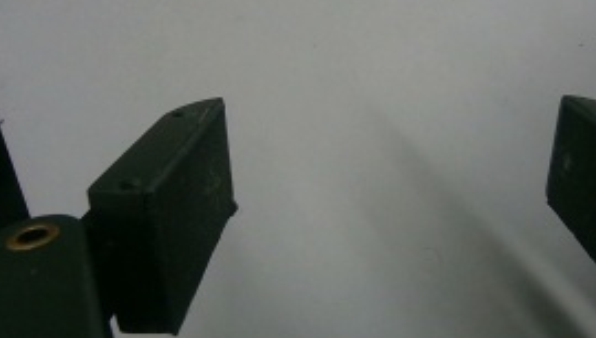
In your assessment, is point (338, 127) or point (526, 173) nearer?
point (526, 173)

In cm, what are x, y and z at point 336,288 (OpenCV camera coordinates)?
(1.1, 3.4, 13.9)

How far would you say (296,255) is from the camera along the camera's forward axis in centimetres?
14.7

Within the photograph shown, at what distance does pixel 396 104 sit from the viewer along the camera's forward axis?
159 millimetres

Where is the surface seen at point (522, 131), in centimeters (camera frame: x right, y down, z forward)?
(7.0, -1.2, 14.2)

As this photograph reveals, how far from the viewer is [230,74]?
0.186 meters

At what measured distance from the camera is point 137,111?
19.0 cm

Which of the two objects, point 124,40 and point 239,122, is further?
point 124,40

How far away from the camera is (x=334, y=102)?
0.167m

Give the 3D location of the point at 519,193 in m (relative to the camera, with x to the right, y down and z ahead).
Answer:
(0.065, 0.007, 0.134)

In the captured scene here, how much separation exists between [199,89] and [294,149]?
49 mm

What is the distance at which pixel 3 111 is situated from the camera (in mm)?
210

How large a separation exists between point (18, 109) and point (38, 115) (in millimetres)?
12

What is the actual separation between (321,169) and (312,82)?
0.114 feet

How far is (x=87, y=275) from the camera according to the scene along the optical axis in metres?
0.066

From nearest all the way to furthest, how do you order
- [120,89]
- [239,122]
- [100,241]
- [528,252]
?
1. [100,241]
2. [528,252]
3. [239,122]
4. [120,89]

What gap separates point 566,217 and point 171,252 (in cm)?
7.6

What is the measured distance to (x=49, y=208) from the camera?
7.13 inches

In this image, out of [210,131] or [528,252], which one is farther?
[528,252]

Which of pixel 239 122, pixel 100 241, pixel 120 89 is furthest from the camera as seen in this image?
pixel 120 89

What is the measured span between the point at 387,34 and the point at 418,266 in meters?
0.086

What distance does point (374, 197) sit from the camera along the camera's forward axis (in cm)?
14.7

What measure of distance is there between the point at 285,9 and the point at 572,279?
0.462ft
